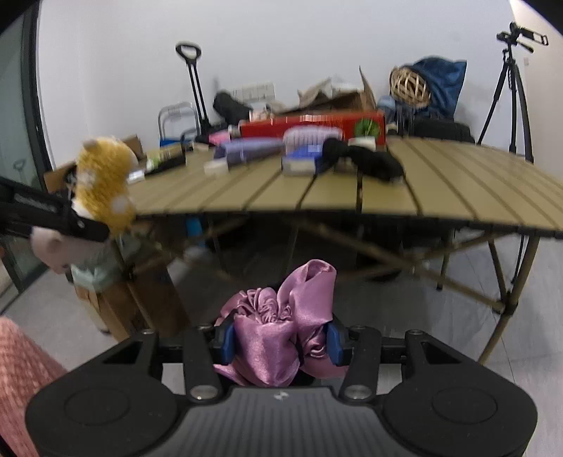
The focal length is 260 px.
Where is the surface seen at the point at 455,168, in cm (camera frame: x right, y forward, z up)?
(27.8, 33.9, 13.9)

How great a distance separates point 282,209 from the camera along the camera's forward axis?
0.838 feet

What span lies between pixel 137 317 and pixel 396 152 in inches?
29.38

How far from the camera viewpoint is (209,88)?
3.970ft

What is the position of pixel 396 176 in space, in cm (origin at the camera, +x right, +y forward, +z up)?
(13.2, 27.4, 9.1)

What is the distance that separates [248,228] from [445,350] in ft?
4.45

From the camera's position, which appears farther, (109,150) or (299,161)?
(299,161)

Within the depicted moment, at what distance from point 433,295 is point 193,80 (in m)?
1.35

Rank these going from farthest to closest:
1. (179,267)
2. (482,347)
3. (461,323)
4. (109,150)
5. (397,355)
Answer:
(179,267)
(461,323)
(482,347)
(109,150)
(397,355)

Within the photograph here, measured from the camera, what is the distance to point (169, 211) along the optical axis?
1.003ft

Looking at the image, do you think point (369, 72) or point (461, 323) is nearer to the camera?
point (461, 323)

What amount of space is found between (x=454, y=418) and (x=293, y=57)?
4.652 ft

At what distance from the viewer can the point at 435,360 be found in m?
0.07

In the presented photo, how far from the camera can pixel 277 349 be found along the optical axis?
110 mm

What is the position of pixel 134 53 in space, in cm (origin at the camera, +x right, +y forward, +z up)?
(-96.8, 111.9, 131.2)

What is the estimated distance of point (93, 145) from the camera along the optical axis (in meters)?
0.17

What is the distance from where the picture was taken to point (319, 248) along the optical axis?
3.714 feet

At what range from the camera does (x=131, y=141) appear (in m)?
1.45

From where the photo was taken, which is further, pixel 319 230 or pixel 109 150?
pixel 319 230

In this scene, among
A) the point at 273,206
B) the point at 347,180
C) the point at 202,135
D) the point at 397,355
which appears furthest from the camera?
the point at 202,135

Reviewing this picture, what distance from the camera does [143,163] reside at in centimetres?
90.0

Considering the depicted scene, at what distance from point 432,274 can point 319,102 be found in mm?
706

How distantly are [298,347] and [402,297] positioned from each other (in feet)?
2.59
